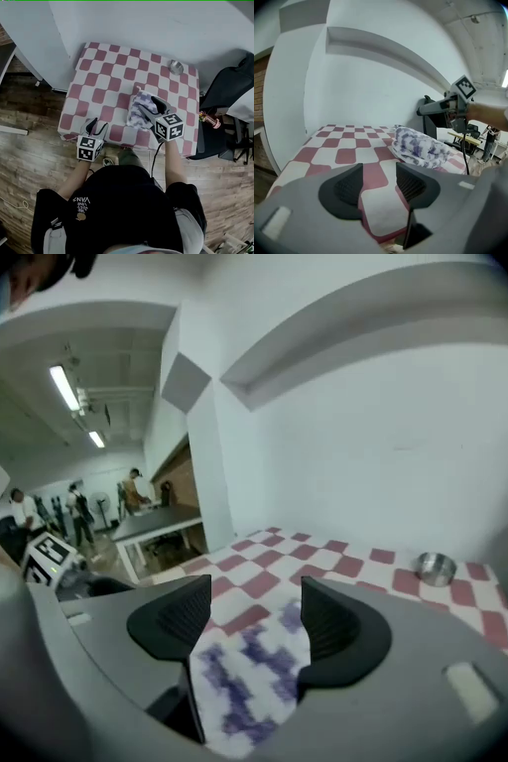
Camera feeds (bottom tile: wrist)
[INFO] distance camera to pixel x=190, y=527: 209.1 cm
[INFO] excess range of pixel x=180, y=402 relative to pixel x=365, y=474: 35.5 cm
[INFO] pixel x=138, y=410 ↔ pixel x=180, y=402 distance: 326.0 cm
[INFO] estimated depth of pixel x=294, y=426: 51.8 cm
